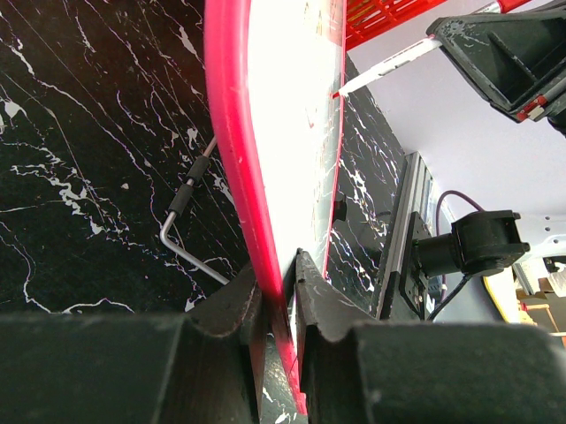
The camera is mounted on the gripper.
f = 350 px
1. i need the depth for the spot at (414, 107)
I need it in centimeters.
71.4
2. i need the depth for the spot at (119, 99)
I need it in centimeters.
25.1
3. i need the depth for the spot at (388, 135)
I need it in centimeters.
68.2
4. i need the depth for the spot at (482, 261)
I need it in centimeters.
47.9
